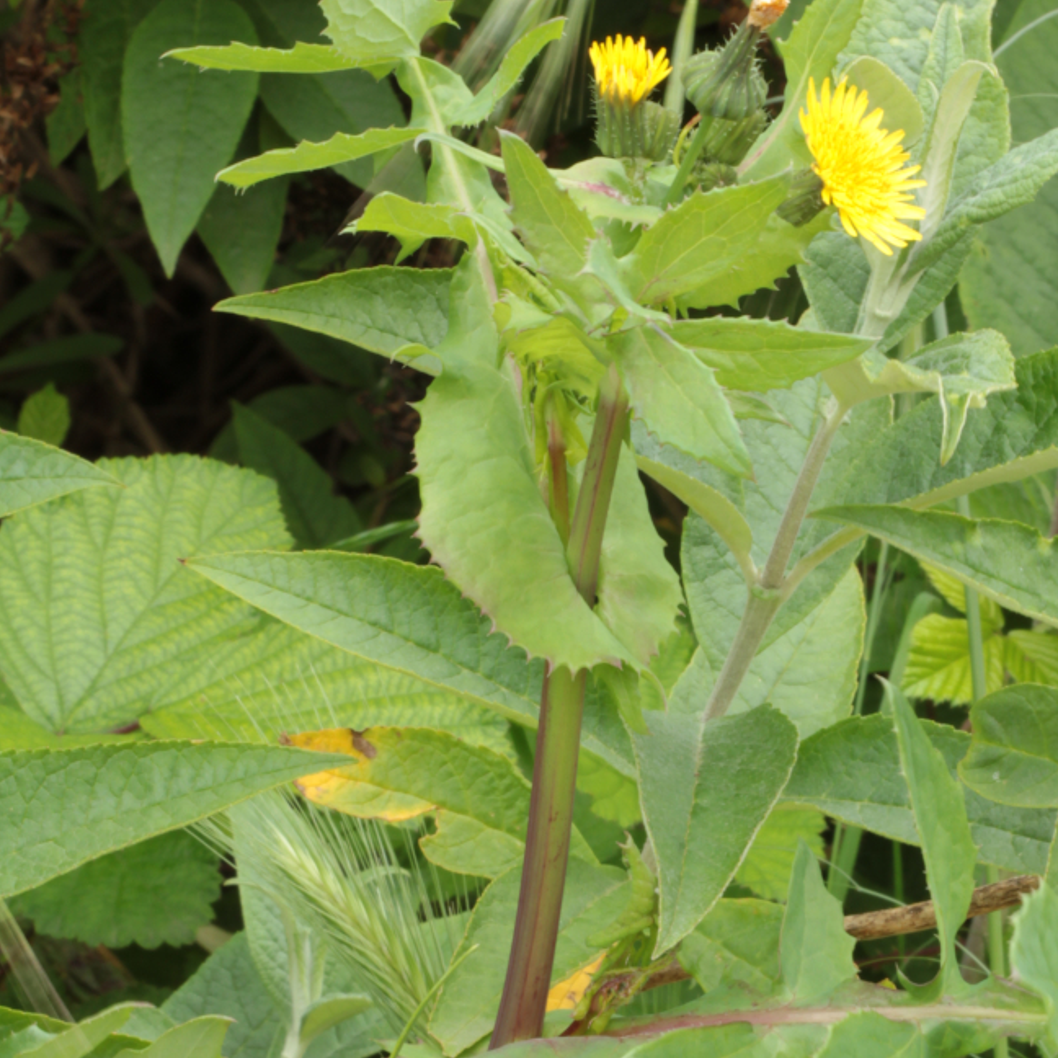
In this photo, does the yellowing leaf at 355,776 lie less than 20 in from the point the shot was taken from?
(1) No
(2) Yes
2

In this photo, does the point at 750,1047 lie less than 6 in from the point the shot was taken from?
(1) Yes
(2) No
2

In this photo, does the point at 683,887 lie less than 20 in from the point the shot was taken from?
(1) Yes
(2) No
1

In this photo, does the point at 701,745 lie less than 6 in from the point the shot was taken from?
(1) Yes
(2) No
2

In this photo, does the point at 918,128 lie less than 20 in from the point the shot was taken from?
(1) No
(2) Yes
2

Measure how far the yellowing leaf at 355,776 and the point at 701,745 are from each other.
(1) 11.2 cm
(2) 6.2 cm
2

